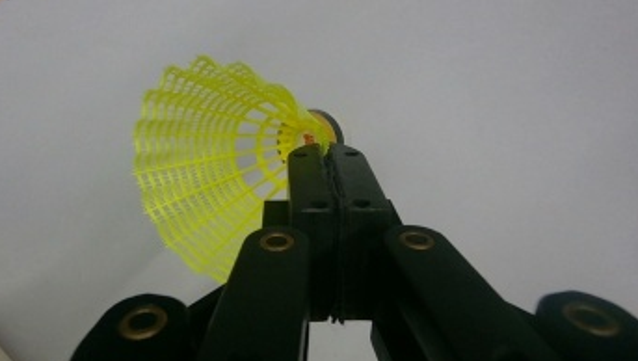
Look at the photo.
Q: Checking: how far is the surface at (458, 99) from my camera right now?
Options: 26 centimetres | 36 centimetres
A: 26 centimetres
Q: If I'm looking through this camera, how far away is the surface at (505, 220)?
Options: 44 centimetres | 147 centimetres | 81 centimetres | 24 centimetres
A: 24 centimetres
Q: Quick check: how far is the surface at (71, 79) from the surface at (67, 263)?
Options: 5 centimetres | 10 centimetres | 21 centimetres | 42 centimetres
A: 10 centimetres
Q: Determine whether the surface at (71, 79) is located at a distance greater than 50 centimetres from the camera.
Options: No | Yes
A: No
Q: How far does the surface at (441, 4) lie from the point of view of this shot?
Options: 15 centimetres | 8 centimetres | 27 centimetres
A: 27 centimetres
